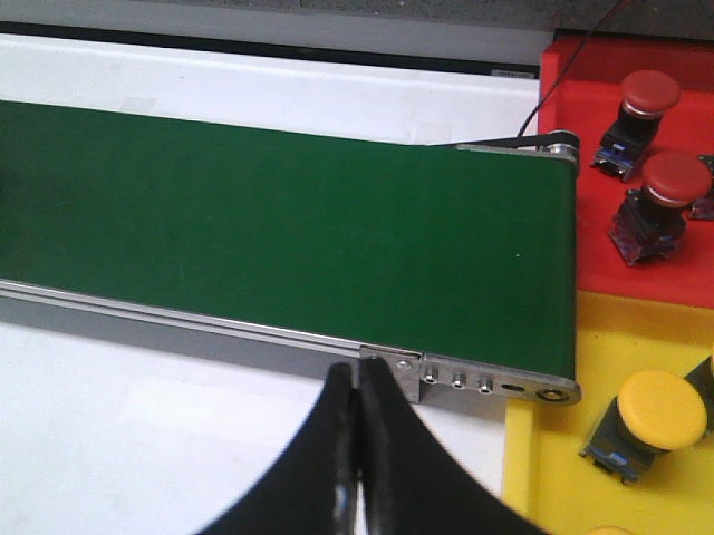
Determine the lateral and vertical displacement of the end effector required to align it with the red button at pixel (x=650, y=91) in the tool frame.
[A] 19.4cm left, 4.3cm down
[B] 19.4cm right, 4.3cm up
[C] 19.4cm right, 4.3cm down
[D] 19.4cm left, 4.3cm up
[B]
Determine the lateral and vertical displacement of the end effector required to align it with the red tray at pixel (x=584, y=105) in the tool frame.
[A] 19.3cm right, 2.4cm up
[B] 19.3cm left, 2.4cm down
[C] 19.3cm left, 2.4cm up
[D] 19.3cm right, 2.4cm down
[A]
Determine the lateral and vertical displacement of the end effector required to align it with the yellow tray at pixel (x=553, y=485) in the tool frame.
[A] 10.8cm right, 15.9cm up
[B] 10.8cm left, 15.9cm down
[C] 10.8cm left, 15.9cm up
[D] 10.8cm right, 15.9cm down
[D]
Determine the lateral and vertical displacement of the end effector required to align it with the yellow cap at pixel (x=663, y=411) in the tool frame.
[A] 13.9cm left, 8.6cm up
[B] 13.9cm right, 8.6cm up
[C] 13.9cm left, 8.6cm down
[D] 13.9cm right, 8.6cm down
[D]
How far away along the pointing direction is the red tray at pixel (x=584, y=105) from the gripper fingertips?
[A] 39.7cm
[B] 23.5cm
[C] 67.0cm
[A]
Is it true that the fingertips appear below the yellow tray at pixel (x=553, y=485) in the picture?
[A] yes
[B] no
[B]
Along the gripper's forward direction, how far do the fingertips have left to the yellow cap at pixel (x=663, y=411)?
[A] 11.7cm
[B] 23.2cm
[A]
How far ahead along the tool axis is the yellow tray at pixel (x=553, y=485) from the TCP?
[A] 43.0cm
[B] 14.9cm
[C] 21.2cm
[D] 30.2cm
[B]
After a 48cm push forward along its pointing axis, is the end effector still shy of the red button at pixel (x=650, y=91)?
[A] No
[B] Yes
[A]
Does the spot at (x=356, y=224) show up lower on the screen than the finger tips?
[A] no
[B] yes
[A]
